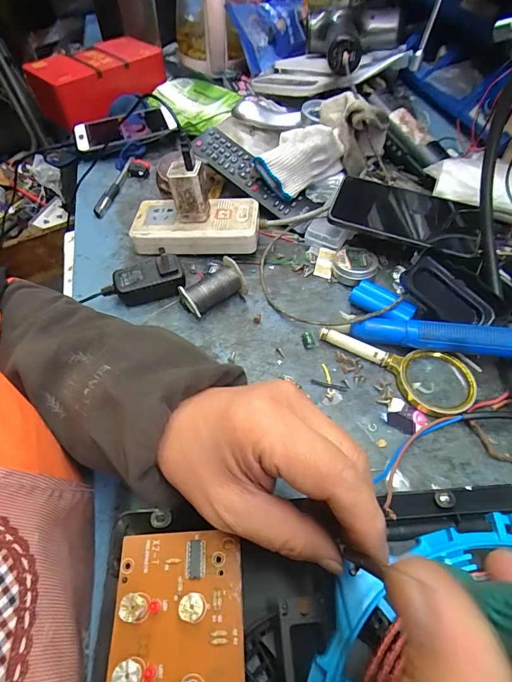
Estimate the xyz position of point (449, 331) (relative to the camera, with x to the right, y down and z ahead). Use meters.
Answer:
(0.182, -0.009, 0.352)

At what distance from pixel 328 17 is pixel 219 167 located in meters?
0.300

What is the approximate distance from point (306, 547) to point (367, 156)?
47.4cm

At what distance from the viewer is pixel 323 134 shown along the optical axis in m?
0.439

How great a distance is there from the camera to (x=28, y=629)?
0.549 ft

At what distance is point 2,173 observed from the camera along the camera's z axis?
780 mm

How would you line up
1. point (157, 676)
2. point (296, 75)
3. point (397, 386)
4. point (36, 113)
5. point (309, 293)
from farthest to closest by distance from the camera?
1. point (36, 113)
2. point (296, 75)
3. point (309, 293)
4. point (397, 386)
5. point (157, 676)

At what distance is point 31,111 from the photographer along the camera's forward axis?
1.437 meters

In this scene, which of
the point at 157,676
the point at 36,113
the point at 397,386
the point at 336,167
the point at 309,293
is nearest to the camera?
the point at 157,676

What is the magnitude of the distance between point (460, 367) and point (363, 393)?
0.323 feet

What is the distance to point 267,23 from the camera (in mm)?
626

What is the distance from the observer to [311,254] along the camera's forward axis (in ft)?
1.480

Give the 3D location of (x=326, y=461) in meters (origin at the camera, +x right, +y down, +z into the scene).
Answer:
(0.031, 0.053, 0.163)

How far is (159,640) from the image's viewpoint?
0.196 m

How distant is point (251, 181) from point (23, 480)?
1.375 feet

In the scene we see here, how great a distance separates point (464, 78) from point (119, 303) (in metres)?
0.671

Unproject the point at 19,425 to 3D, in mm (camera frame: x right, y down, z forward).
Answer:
(-126, 45, 200)

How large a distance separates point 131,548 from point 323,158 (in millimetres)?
448

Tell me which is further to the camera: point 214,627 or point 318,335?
point 318,335

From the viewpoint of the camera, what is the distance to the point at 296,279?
1.435 ft

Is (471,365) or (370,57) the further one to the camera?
(370,57)

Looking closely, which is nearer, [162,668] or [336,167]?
[162,668]

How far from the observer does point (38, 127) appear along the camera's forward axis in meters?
1.445
